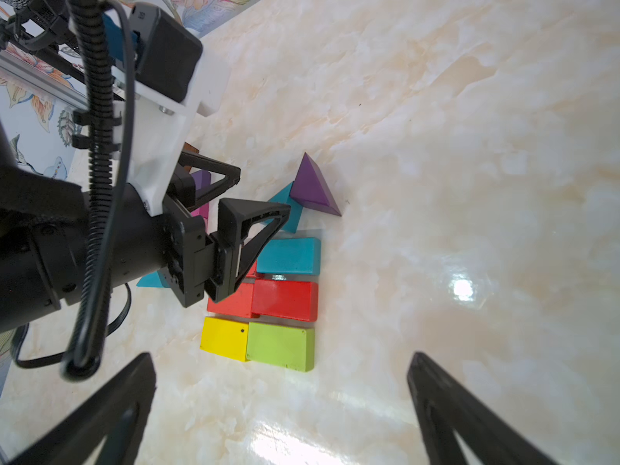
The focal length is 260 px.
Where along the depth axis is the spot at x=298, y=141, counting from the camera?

Approximately 11.1 inches.

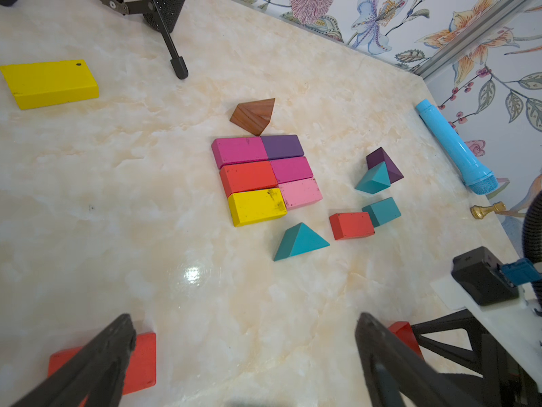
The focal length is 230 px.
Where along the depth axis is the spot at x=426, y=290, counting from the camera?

Approximately 14.1 inches.

